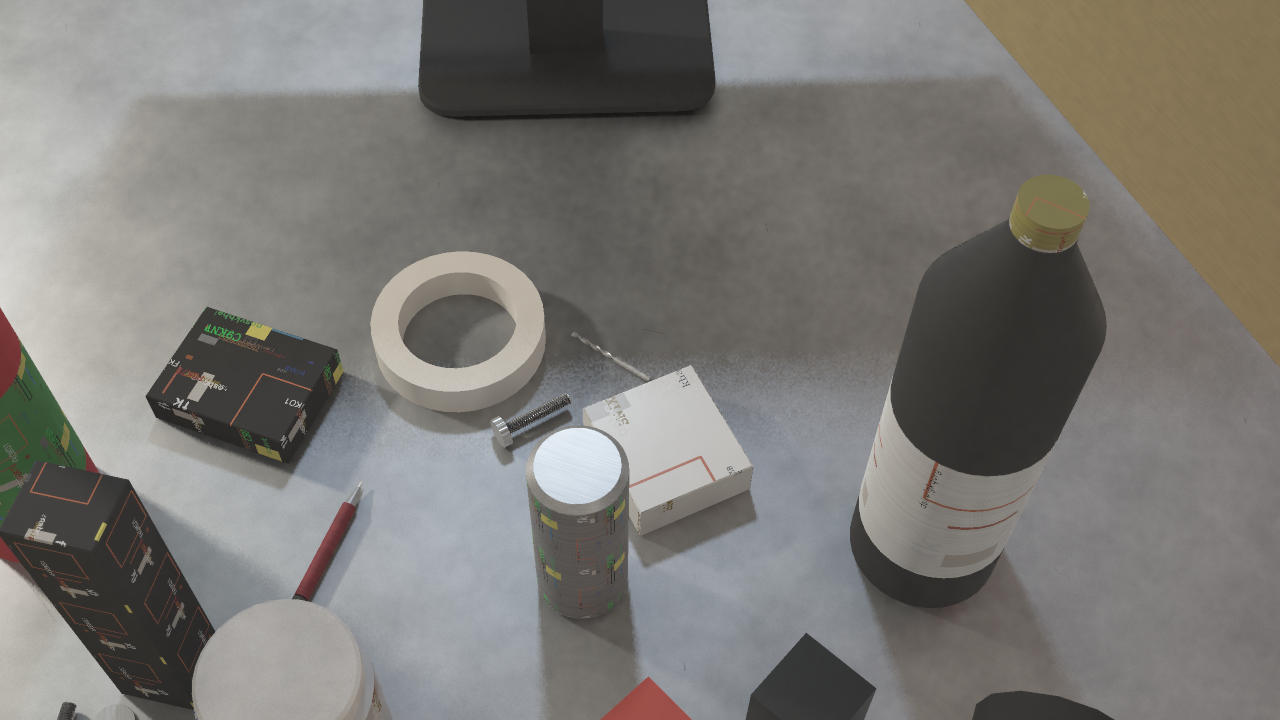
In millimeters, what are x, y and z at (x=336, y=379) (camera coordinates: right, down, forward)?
(-194, 12, 914)

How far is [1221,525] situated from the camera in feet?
2.846

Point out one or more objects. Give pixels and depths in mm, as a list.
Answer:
- can [579, 519]: 723 mm
- bolt [526, 419]: 890 mm

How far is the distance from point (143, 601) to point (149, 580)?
10 mm

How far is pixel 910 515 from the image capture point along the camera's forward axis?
0.760 m

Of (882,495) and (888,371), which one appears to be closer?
(882,495)

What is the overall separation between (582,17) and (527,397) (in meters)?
0.306

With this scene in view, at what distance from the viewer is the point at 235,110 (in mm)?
1050

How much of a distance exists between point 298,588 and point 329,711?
0.592 feet

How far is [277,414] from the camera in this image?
87.2 centimetres

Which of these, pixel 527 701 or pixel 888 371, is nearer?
pixel 527 701

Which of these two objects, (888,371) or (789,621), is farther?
(888,371)

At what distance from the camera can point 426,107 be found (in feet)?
3.448

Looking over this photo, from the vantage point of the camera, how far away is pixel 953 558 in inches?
30.74

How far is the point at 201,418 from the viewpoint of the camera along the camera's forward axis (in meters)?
0.875

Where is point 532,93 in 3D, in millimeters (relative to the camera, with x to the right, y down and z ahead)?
(-79, -196, 1050)

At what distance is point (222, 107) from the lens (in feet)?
3.450

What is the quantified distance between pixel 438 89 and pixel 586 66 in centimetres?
11.1
